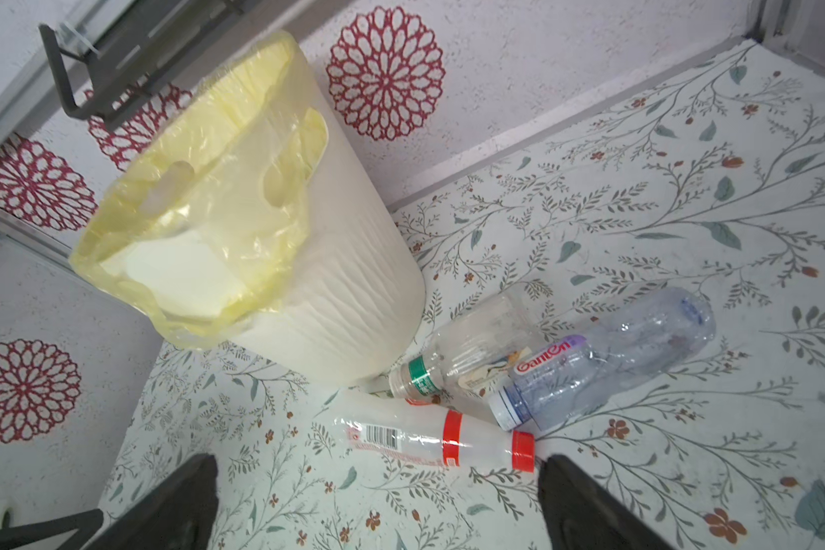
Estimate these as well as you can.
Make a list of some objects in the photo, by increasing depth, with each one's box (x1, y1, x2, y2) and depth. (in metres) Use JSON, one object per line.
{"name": "white trash bin", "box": [71, 31, 425, 385], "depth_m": 0.231}
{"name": "clear plastic bottle", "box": [489, 288, 715, 431], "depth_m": 0.265}
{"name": "white bottle with red cap", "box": [330, 391, 535, 472], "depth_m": 0.318}
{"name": "clear plastic bottle", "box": [388, 286, 541, 399], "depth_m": 0.320}

